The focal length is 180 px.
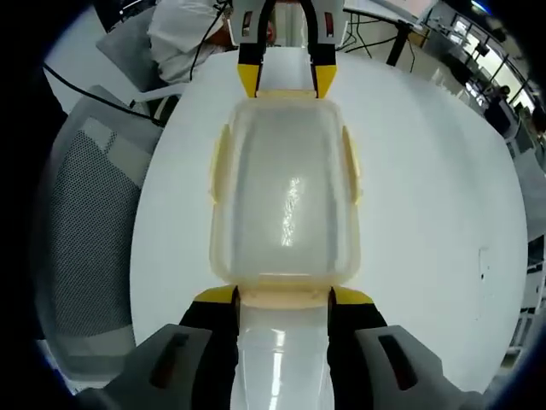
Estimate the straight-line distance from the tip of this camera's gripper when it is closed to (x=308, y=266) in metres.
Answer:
0.036

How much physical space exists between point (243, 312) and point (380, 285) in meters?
0.154

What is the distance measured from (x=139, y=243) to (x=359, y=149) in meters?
0.324

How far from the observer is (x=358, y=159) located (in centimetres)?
20.9

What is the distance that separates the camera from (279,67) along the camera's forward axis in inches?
10.64

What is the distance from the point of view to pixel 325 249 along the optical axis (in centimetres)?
16.6

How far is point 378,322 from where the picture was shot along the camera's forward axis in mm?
63

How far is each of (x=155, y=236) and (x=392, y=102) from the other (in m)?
0.437

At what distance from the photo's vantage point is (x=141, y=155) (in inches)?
9.21

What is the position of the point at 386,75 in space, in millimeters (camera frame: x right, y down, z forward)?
(236, -295, 270)

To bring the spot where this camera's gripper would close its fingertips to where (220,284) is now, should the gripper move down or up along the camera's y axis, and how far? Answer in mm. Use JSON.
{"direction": "down", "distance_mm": 26}

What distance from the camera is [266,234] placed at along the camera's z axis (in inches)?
6.77

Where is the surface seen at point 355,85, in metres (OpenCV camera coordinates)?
(0.136, -0.220, 0.252)

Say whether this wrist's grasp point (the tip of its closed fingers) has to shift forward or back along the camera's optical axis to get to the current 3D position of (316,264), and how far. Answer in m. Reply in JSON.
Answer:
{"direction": "forward", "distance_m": 0.034}

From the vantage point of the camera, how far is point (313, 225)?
173mm

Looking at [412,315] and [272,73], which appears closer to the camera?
[412,315]

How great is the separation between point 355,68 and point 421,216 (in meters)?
0.315

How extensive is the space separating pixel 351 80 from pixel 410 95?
0.478ft

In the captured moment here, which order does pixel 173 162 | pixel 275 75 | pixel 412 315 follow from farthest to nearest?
pixel 275 75 > pixel 173 162 > pixel 412 315

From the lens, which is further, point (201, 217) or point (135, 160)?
point (135, 160)

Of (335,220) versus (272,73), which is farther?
(272,73)

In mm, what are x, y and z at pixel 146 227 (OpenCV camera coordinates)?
(-181, 27, 195)

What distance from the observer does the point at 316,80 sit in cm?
14.0

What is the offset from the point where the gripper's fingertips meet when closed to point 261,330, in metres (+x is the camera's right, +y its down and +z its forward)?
(-0.031, 0.076, 0.033)

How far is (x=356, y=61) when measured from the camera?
0.927ft

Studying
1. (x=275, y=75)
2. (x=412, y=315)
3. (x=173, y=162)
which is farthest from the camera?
(x=275, y=75)

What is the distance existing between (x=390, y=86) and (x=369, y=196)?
0.888 ft
